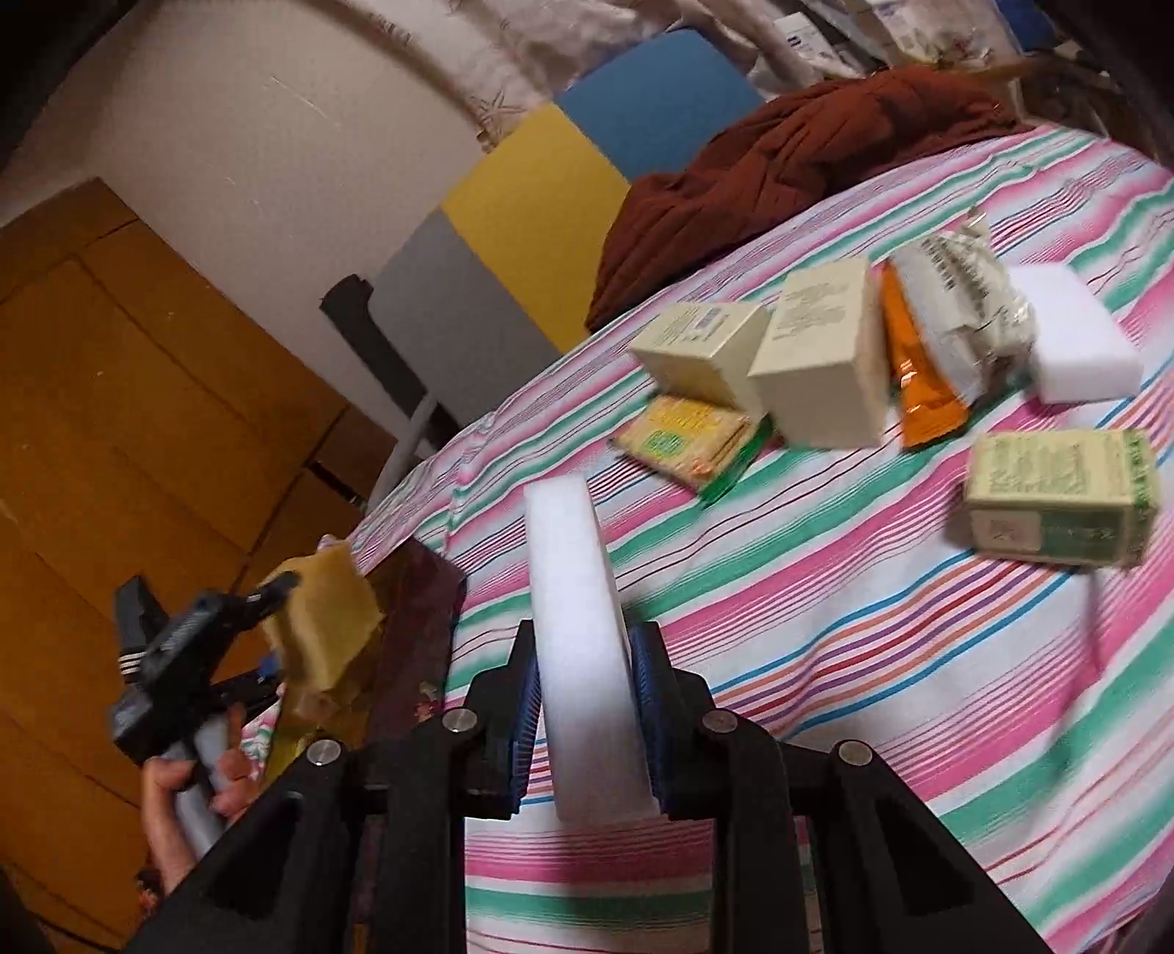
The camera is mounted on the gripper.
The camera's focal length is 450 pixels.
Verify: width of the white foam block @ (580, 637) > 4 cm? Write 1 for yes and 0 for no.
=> 0
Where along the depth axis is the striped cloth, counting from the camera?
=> I'd say 14.8 cm.
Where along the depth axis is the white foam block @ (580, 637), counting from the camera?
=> Close to 10.8 cm.
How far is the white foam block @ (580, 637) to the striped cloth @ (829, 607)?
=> The distance is about 10.1 cm.
